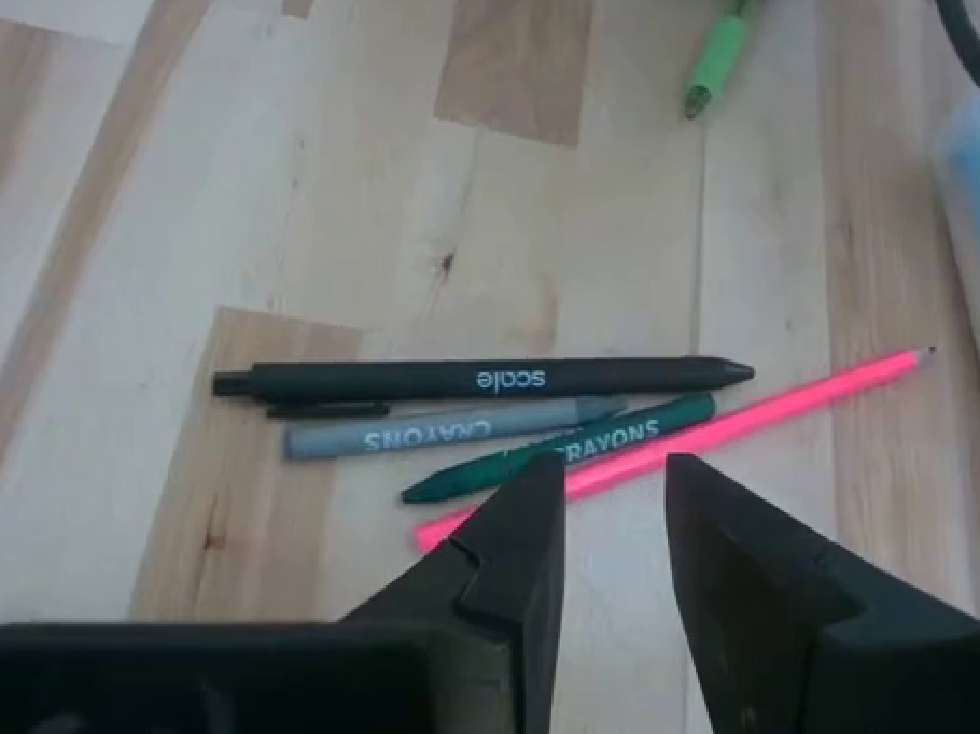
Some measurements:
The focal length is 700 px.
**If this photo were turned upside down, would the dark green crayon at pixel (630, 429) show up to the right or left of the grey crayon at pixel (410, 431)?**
left

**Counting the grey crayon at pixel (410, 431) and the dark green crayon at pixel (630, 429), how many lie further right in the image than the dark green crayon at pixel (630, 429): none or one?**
none

